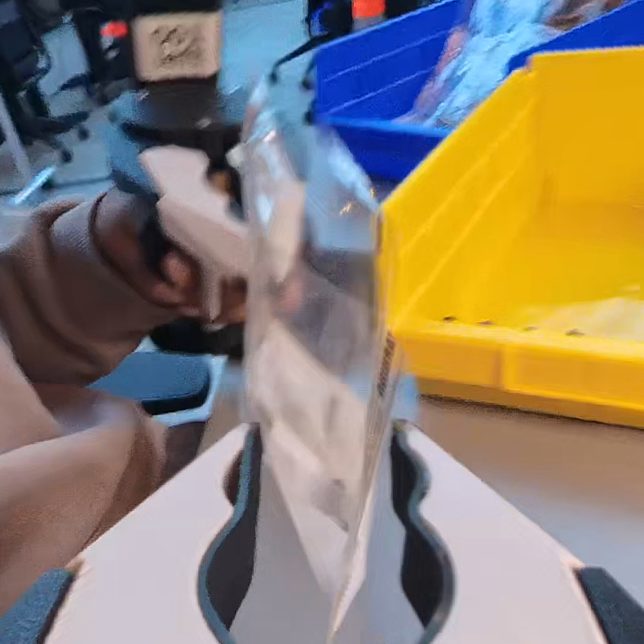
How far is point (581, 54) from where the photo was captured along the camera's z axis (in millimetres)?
514

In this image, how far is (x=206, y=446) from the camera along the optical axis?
363 mm

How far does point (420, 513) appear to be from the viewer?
10.1 centimetres

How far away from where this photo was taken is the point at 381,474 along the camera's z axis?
318 mm

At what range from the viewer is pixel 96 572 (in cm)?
8.7

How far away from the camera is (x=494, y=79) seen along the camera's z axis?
687 millimetres

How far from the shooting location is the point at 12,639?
0.246 ft

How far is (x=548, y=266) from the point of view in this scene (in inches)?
18.66
